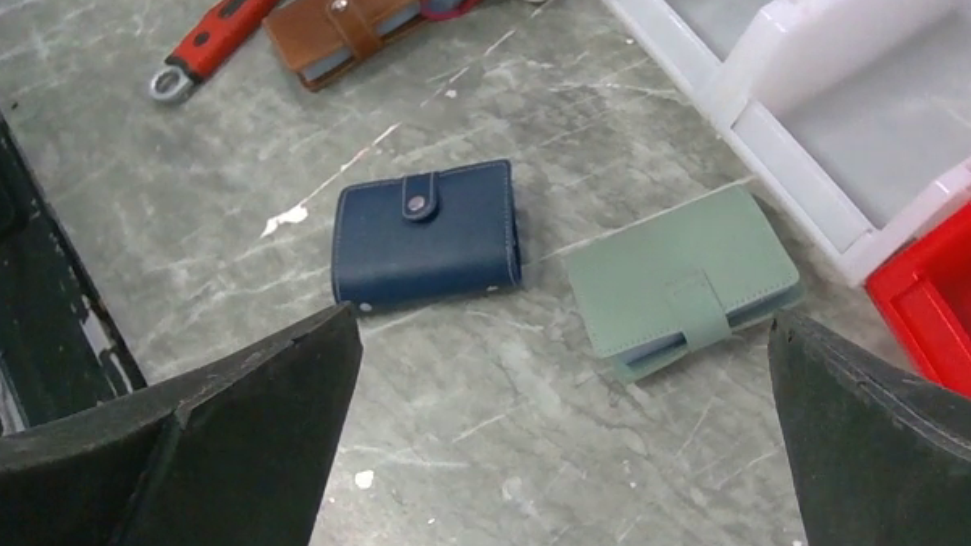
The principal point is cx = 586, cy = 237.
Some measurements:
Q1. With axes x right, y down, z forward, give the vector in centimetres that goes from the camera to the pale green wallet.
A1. (4.9, 2.0, 34.8)

